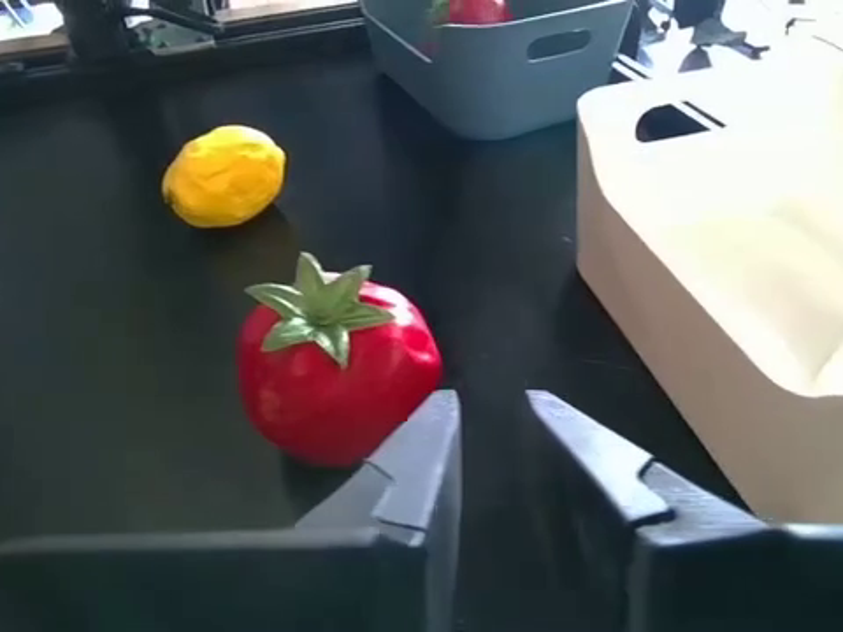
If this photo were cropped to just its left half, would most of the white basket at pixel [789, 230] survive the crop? no
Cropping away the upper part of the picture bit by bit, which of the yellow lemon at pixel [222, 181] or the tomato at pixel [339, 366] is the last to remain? the tomato
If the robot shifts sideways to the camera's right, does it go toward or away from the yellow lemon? away from
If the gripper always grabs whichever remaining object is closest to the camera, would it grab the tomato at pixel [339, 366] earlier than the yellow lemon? yes
